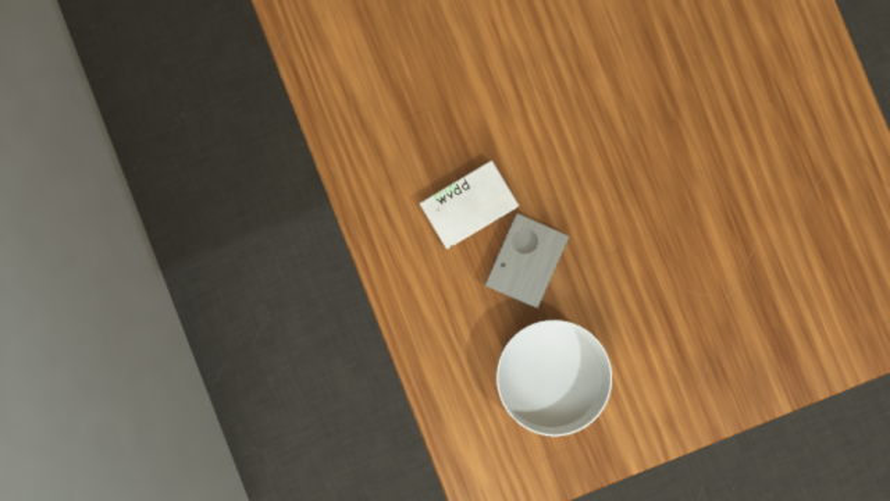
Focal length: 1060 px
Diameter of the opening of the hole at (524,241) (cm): 2.5 cm
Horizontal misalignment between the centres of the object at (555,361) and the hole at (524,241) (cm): 13.0 cm
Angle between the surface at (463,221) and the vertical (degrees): 90°
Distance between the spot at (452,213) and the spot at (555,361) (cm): 17.2 cm
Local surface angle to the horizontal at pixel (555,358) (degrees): 0°
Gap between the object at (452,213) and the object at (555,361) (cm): 10.3 cm
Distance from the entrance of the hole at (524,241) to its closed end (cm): 0.9 cm
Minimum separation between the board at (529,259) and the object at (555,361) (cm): 1.3 cm
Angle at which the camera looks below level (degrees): 88°
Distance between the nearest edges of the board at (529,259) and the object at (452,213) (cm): 0.5 cm
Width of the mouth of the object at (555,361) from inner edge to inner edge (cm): 10.4 cm
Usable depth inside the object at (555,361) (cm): 3.6 cm
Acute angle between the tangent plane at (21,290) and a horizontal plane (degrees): 90°
